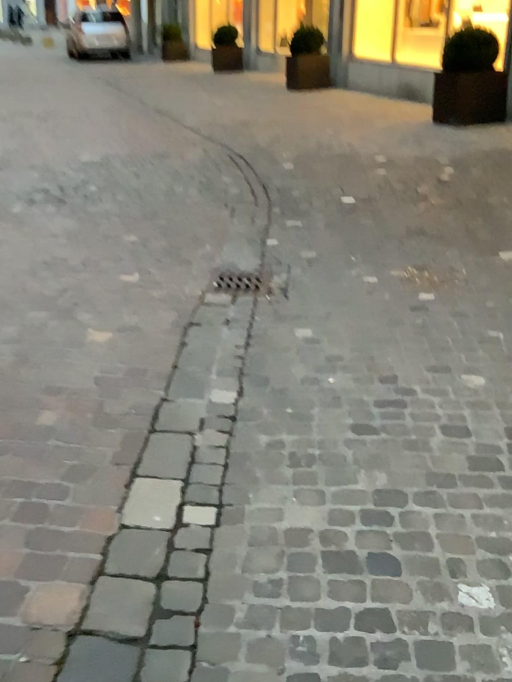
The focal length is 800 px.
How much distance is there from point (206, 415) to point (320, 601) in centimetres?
102

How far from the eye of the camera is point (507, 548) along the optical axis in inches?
81.8

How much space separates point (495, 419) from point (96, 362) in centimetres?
151

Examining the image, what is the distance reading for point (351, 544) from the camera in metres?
2.09

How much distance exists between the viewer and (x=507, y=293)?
4.01 meters

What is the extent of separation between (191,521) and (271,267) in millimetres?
2348

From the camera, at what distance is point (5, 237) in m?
4.61

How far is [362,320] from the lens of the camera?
366 centimetres

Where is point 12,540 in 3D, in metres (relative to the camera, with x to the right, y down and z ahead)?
(-0.63, 0.52, 2.06)

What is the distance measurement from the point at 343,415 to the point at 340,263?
1762 mm

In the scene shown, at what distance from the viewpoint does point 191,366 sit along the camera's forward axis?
125 inches

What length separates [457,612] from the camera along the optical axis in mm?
1846

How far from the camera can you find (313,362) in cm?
322

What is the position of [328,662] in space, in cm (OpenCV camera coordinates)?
(15, 67, 170)

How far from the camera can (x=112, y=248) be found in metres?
4.55

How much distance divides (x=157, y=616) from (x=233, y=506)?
0.50 m

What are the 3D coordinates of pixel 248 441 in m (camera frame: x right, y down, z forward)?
(-0.02, 0.33, 2.62)
